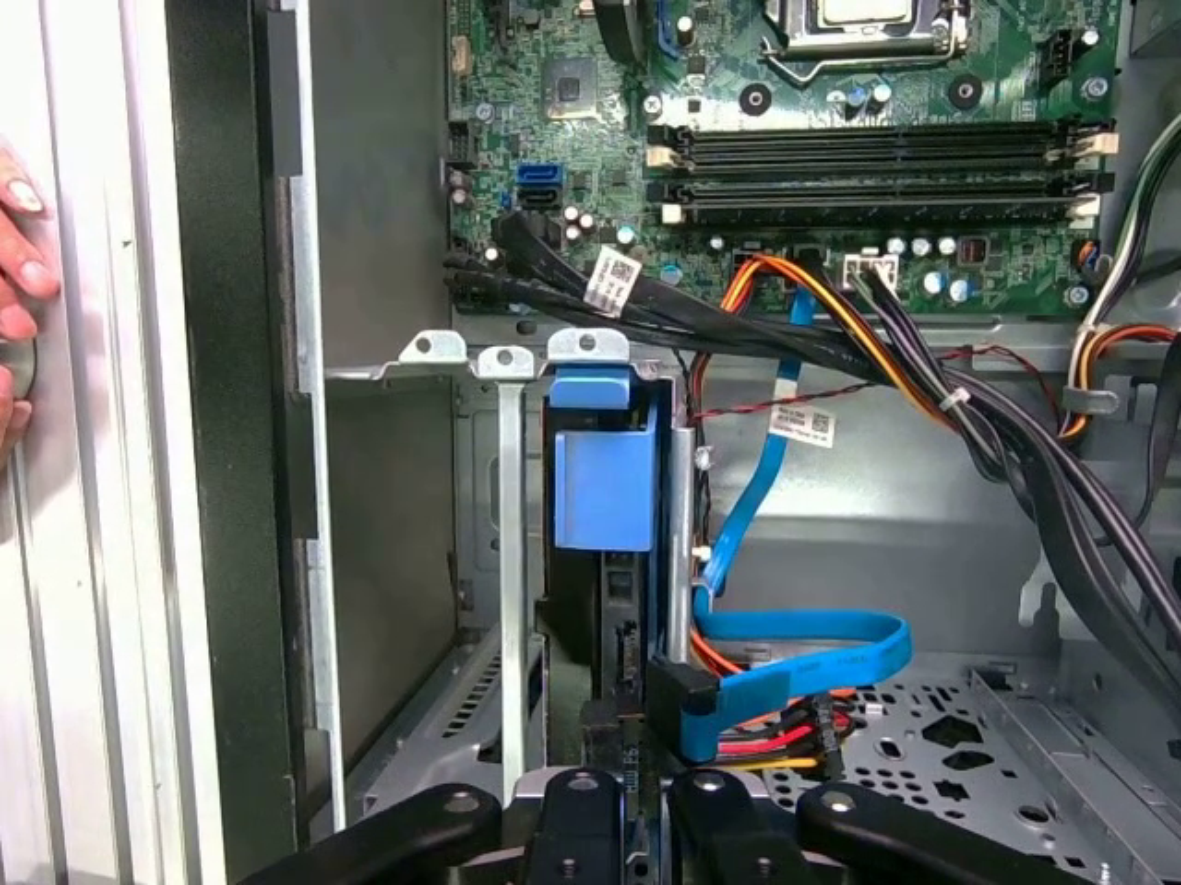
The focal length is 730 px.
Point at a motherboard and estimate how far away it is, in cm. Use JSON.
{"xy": [929, 142], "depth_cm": 26.4}
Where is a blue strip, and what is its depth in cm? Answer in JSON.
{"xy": [735, 526], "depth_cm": 25.4}
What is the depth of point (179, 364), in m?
0.35
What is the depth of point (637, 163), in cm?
28.4
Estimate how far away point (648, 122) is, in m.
0.28
